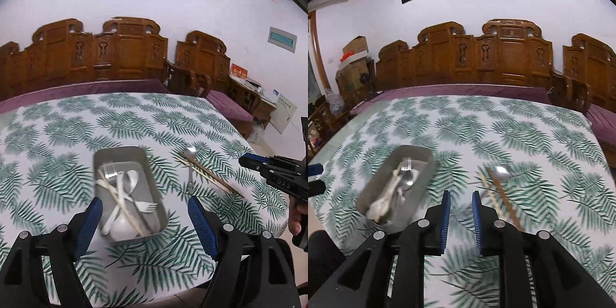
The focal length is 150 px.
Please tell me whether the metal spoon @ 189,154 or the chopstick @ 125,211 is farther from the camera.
the metal spoon
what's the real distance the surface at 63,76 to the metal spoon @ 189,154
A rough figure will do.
129 cm
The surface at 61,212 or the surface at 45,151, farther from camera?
the surface at 45,151
